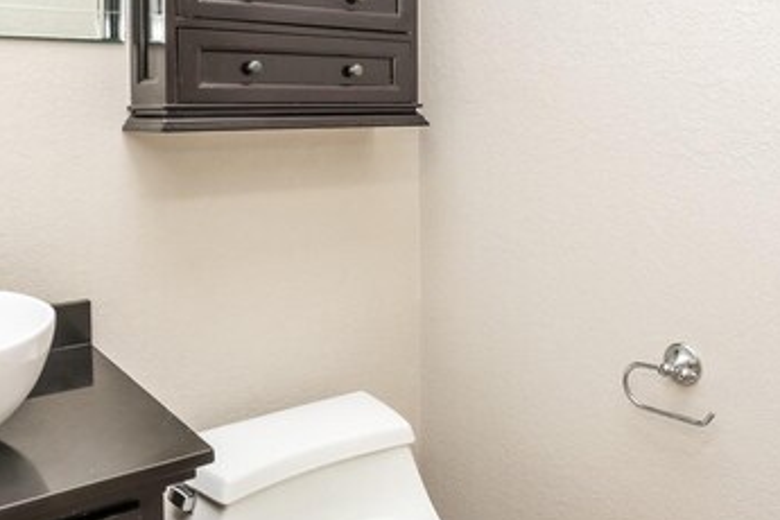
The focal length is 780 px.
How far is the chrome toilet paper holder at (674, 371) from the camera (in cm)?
130.5
